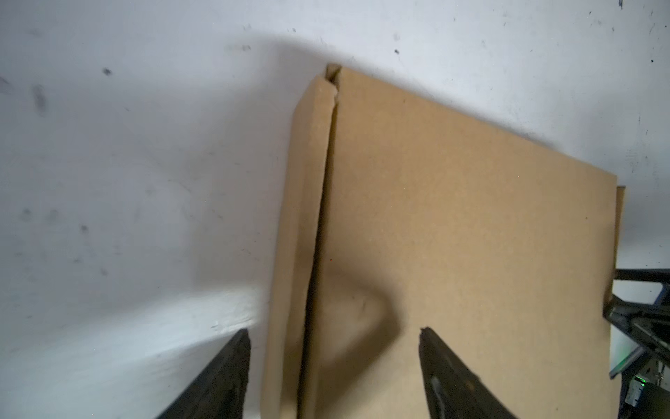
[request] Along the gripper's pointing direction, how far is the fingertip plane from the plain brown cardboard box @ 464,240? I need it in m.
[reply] 0.044 m
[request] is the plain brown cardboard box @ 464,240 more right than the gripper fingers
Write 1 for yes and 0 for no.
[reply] 1
